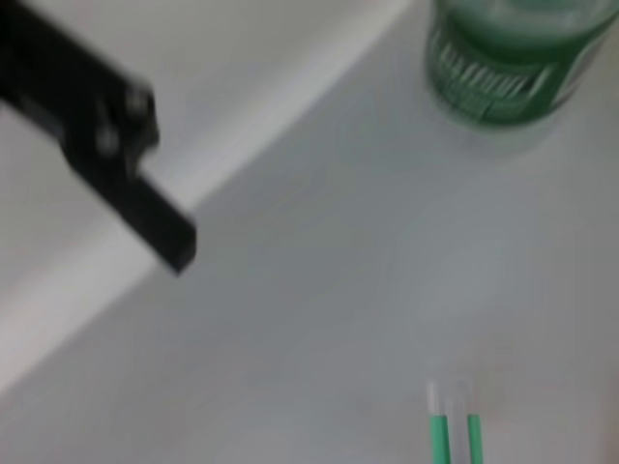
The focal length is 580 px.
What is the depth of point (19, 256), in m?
0.264
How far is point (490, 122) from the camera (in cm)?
21.1
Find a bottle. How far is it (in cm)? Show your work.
Position in the image: (508, 60)
Opposite edges: (427, 63), (590, 63)
Apparent size = 590 - 427 = 163 px
Real size ≈ 5.2 cm
Distance = focal length × real size / apparent size = 580 × 5.2 / 163 = 18.5 cm
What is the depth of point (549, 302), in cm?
22.9
